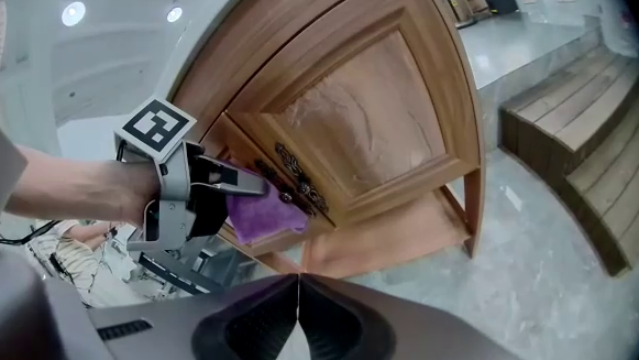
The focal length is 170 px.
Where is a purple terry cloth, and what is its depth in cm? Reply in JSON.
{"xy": [256, 217], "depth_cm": 22.7}
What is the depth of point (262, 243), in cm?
41.1
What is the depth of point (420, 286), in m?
0.44
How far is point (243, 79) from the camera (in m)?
0.17
